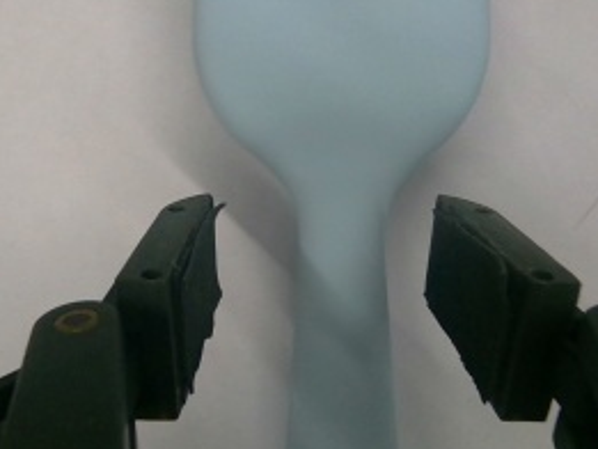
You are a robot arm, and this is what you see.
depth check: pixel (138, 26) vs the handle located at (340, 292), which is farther pixel (138, 26)
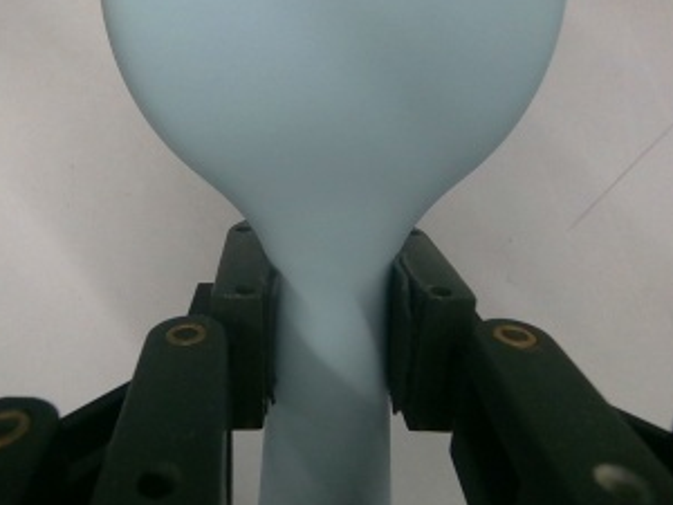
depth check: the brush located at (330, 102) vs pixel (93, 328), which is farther pixel (93, 328)
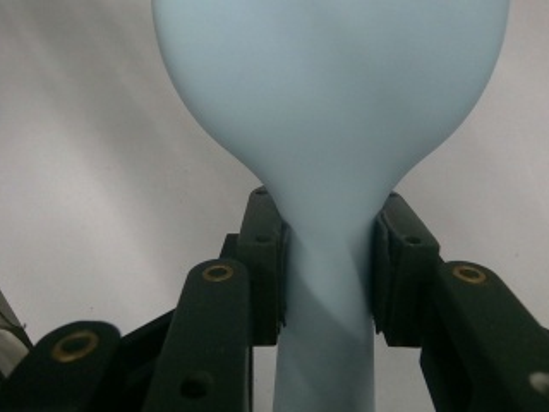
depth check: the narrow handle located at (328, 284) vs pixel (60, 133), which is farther pixel (60, 133)
